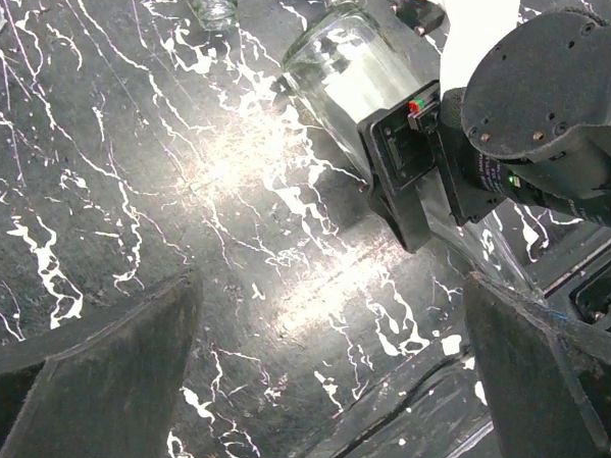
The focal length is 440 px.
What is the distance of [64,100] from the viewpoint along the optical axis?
35.4 cm

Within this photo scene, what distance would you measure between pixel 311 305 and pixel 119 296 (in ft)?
0.510

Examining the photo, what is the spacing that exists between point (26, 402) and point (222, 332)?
1.029 ft

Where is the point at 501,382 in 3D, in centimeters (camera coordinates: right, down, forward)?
(5.2, 4.1, 11.3)

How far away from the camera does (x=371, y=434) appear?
1.308 feet

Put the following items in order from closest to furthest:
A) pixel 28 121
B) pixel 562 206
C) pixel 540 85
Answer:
pixel 540 85
pixel 562 206
pixel 28 121

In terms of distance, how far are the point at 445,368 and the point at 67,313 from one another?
1.076ft

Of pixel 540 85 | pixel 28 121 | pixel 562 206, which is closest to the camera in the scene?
pixel 540 85

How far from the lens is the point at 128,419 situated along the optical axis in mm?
100

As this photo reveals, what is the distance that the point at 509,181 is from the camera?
0.765 ft

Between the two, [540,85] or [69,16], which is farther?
[69,16]

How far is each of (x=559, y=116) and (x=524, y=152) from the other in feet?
0.052

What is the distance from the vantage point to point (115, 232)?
361 mm

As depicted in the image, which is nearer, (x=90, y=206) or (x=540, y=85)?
(x=540, y=85)

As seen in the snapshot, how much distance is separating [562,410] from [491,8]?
21.3 cm

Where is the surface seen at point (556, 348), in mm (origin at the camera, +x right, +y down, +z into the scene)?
(51, 24, 85)

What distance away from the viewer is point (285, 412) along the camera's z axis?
383 millimetres

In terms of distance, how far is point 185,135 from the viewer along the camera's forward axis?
0.368m

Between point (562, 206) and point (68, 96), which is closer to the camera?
point (562, 206)

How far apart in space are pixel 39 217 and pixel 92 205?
0.128 ft

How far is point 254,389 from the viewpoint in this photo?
37.9cm

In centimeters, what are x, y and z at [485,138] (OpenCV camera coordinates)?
(7.0, -3.5, 16.5)

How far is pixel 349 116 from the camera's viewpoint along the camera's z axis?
307 mm
